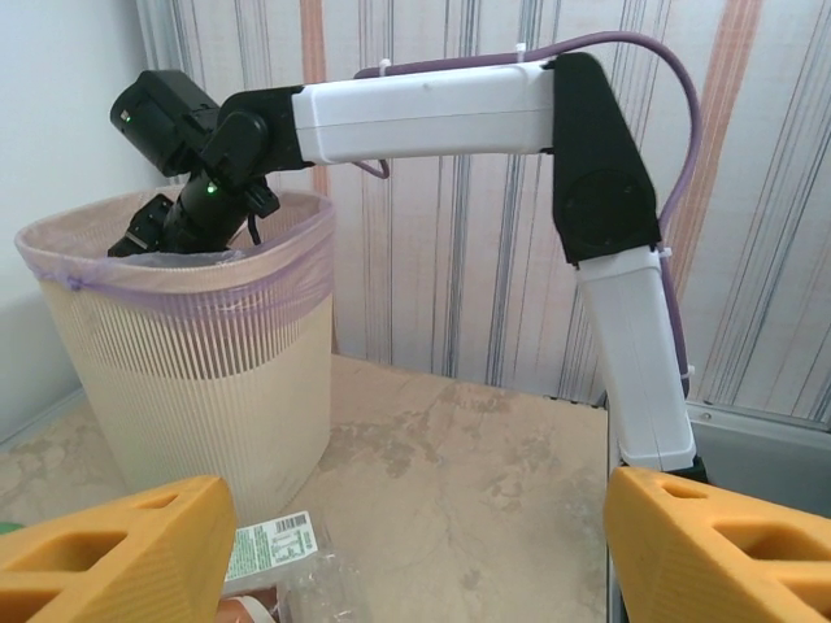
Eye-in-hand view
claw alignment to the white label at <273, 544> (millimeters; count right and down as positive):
-128, 324
